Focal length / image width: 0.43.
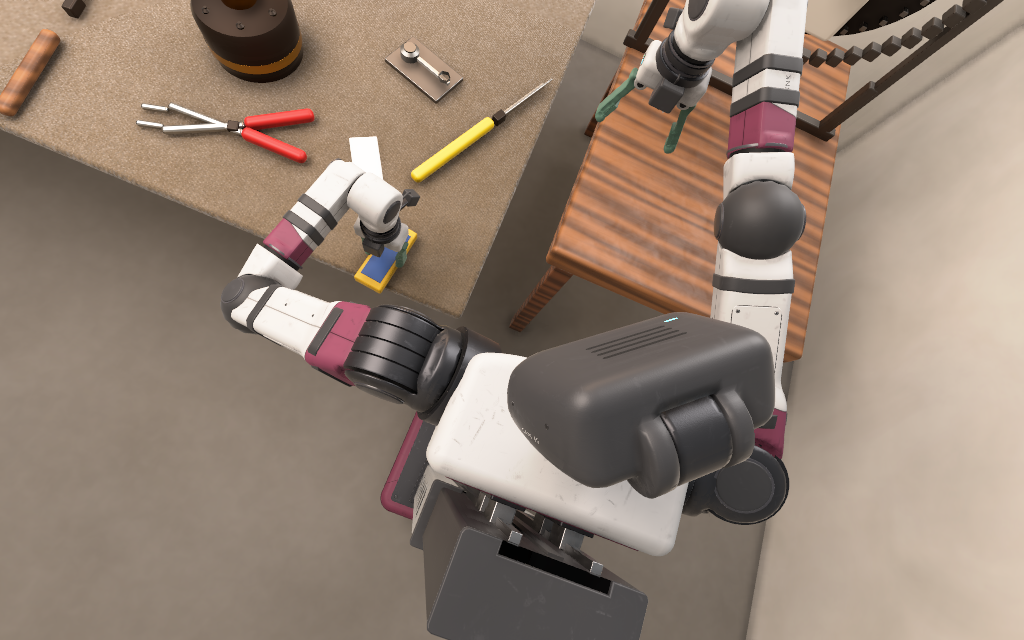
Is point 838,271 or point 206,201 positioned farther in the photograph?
point 838,271

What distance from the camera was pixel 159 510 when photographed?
4.605ft

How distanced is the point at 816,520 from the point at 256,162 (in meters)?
1.95

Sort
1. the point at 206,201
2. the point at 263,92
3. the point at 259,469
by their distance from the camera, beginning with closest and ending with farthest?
the point at 206,201 → the point at 263,92 → the point at 259,469

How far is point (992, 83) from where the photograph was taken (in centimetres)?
158.8

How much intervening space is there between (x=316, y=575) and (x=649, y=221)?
143.0 centimetres

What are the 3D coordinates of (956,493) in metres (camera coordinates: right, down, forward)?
(1.151, 0.449, 1.201)

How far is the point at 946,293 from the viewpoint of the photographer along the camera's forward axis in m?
1.44

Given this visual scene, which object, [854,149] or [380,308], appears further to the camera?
[854,149]

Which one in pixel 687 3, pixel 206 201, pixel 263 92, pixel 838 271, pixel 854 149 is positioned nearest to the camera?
pixel 687 3

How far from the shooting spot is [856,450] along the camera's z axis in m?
1.52

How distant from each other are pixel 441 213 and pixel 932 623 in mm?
1544

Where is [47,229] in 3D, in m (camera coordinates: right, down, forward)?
(-1.544, -0.301, 1.541)

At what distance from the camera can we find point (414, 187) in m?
1.03

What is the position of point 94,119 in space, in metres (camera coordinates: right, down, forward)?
(-0.838, -0.402, 0.931)

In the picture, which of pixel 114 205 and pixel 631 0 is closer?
pixel 114 205

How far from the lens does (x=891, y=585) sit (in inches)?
49.62

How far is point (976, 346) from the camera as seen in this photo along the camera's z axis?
4.258ft

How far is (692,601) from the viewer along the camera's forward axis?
5.370 feet

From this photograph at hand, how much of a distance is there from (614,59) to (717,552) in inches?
85.22

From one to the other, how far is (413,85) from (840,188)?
6.658ft

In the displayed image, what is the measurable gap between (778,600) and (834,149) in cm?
145.8

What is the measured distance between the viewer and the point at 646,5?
1311 mm
